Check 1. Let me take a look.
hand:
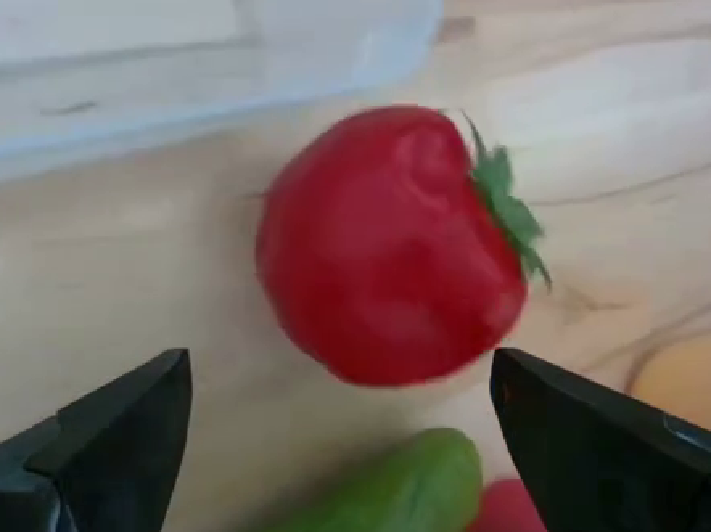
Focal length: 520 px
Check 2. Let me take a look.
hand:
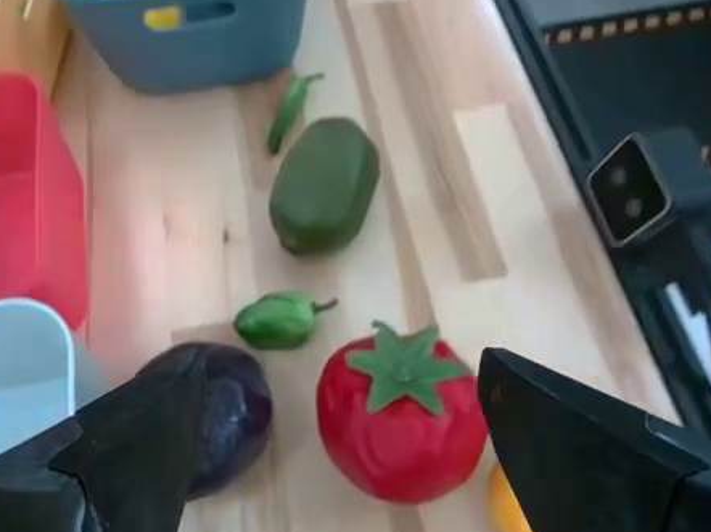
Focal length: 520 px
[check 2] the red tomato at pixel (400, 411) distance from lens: 18.5 cm
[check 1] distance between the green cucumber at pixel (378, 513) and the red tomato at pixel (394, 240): 8.0 cm
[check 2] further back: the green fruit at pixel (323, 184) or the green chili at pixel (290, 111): The green chili
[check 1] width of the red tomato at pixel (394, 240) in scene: 5.9 cm
